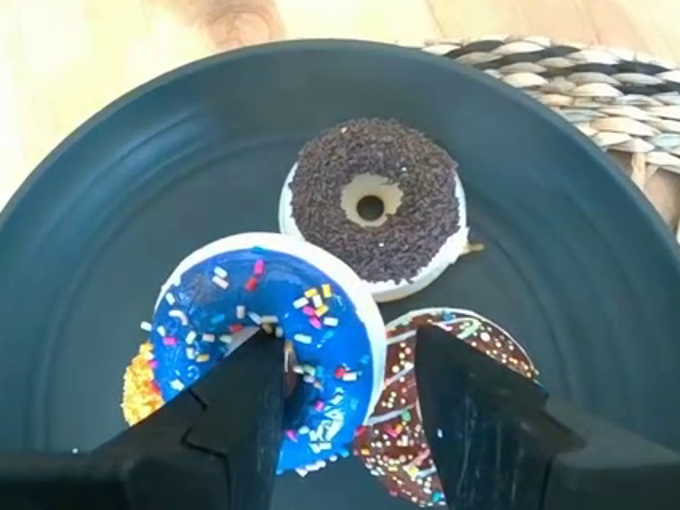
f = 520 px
Straight-line range from the fingertips to the round dark plate at (159, 181): 0.081 m.
Centering the tool tip on the blue sprinkled donut at (260, 280) calls for a sideways translation of 0.019 m to the left.
Per the wrist feed, pointing the jaws at the blue sprinkled donut at (260, 280) needs a move up.
